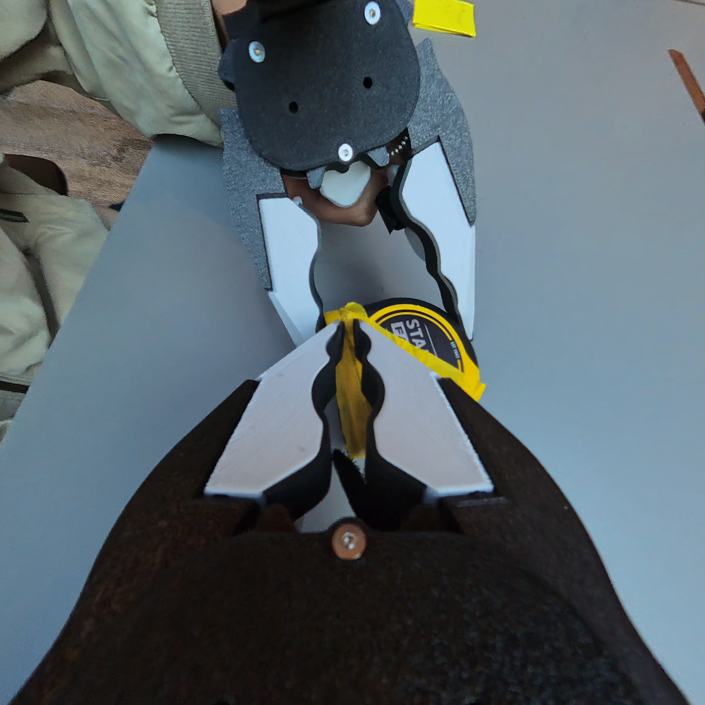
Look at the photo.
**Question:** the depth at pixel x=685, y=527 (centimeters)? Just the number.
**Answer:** 18.6

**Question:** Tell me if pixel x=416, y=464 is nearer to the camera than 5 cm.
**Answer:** No

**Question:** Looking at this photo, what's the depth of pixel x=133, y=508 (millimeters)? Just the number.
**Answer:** 60

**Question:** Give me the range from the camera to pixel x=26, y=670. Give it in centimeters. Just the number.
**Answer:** 13.9

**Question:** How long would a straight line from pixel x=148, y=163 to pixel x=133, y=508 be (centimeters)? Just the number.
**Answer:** 30.4

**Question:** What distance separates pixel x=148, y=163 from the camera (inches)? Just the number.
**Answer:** 10.0

